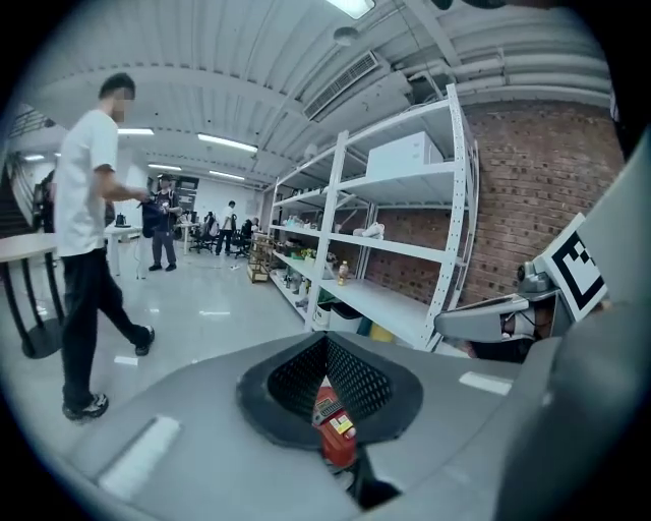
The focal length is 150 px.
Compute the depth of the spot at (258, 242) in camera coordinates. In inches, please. 110 inches.
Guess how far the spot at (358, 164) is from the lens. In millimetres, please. 1548 millimetres.
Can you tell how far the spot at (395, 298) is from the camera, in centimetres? 118 centimetres.
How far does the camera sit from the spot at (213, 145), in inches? 112 inches.
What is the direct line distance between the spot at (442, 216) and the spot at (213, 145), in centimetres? 493 centimetres.
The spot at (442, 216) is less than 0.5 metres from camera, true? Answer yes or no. No.
